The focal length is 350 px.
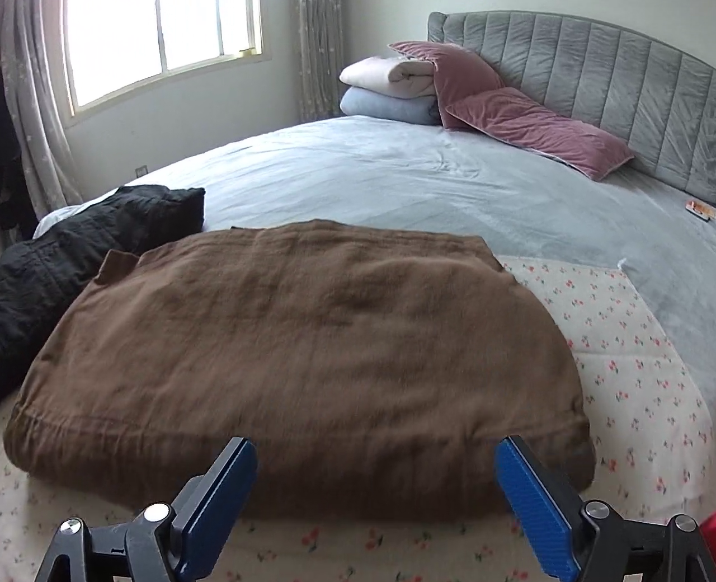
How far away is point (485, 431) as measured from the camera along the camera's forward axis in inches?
7.74

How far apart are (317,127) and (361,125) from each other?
0.188m

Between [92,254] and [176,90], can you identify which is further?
[176,90]

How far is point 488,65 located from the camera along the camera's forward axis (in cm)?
124.4

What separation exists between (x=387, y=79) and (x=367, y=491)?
1.435 meters

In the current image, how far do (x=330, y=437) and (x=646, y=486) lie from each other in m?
0.273

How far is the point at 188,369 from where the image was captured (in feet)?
0.828

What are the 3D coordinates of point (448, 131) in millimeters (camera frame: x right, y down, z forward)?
(340, -635, 1222)

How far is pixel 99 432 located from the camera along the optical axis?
0.648 ft

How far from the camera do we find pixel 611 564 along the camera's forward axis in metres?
0.041

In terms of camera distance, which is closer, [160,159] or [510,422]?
[510,422]

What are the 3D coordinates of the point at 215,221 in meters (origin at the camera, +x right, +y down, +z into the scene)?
(-0.301, -0.155, 0.683)

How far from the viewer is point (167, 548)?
0.056 meters

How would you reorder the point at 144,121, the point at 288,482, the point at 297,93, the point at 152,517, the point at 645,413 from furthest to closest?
the point at 297,93 > the point at 144,121 > the point at 645,413 > the point at 288,482 > the point at 152,517

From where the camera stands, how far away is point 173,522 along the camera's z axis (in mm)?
63

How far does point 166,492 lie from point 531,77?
1.692m

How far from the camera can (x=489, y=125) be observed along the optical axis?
1120mm
